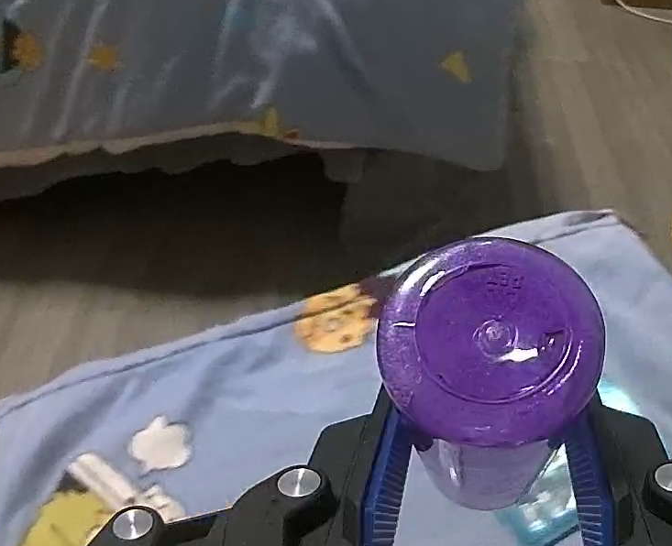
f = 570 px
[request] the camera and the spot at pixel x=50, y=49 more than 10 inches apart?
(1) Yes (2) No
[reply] 1
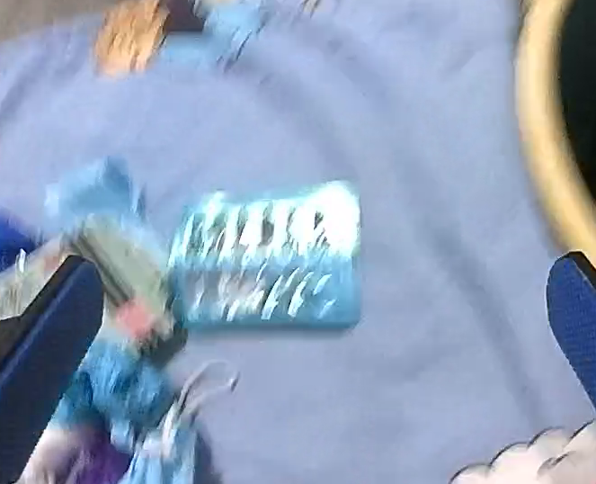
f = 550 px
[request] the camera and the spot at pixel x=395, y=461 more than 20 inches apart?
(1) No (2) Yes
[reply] 1
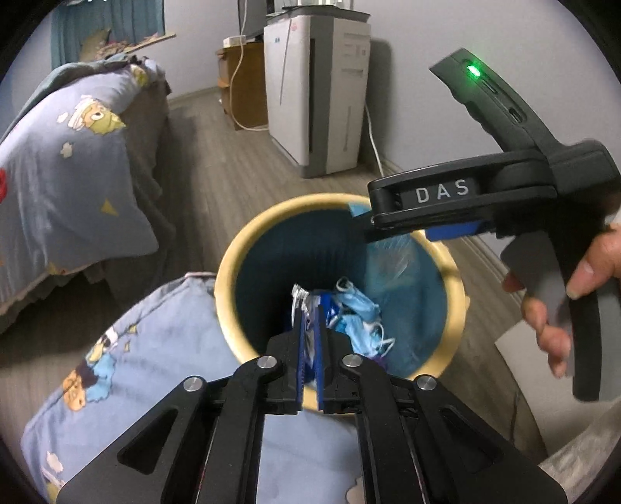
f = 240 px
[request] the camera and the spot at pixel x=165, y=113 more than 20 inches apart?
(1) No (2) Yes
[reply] 2
